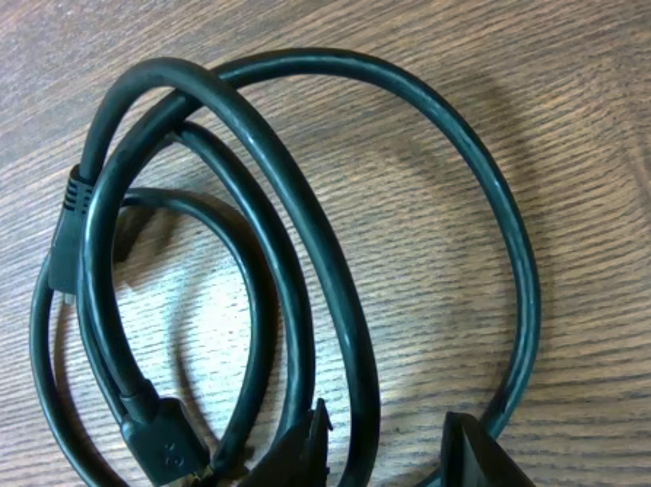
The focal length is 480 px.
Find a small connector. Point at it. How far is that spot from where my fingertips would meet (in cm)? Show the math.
Where the fingertips would meet: at (389, 435), depth ≈ 9.5 cm
Small connector: at (167, 445), depth ≈ 12.4 cm
Forward = object depth − fingertip depth = 12.4 − 9.5 = 2.9 cm
Right of the fingertips ≈ -5.9 cm
Down from the fingertips ≈ 1.4 cm
Distance = √(forward² + right² + down²) = √(2.9² + (-5.9)² + 1.4²) = 6.7 cm
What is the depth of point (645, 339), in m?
0.103
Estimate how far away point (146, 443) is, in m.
0.122
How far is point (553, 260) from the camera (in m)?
0.112
